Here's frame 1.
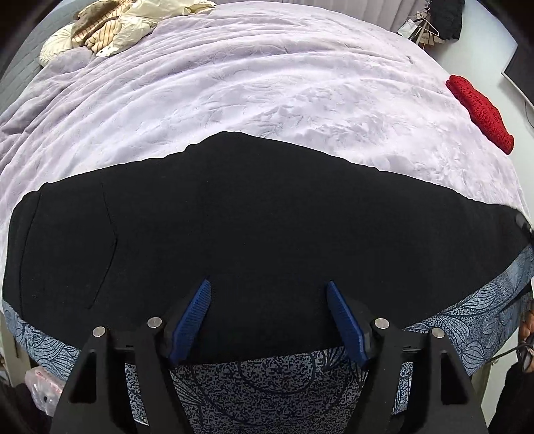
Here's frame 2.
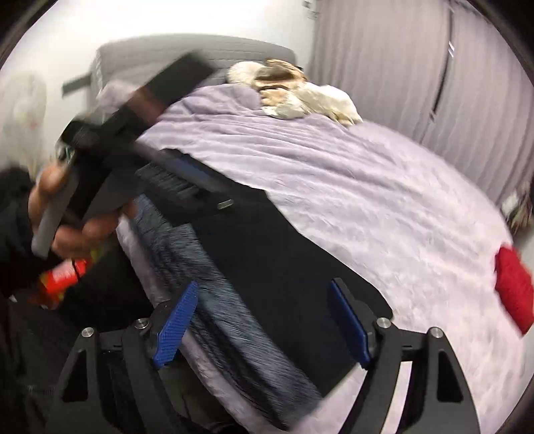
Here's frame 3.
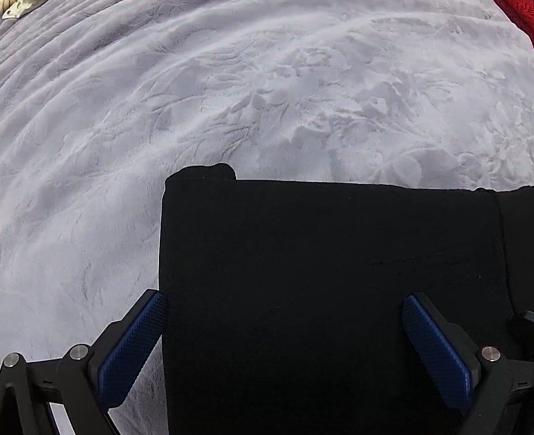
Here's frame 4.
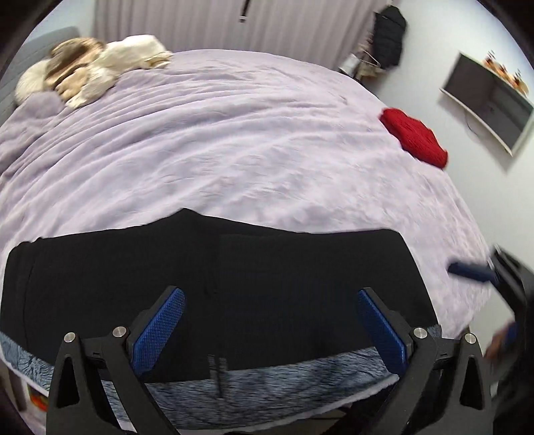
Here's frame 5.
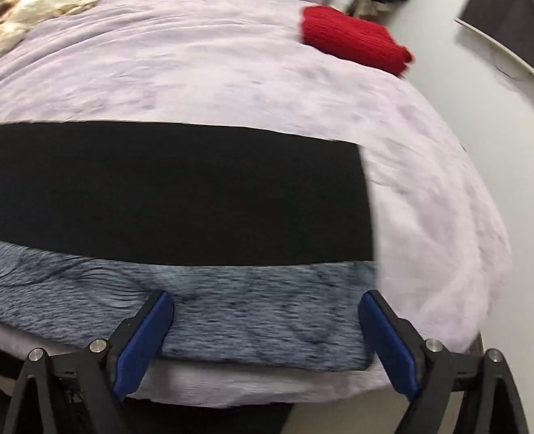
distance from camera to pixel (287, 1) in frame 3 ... 24.3 cm
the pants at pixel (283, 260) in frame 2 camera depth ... 23.5 cm
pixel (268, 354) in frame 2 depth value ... 15.6 cm
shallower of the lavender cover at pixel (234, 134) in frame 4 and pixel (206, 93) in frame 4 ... the lavender cover at pixel (234, 134) in frame 4
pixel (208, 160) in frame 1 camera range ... 13.8 cm
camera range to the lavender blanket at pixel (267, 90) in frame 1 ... 21.1 cm
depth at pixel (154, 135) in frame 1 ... 17.2 cm
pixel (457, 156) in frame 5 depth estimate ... 26.7 cm
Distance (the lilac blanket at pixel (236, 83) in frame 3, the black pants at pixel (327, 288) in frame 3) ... 16.7 cm
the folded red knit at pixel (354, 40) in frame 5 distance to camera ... 34.1 cm
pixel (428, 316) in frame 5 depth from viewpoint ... 14.5 cm
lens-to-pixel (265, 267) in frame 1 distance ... 11.3 cm
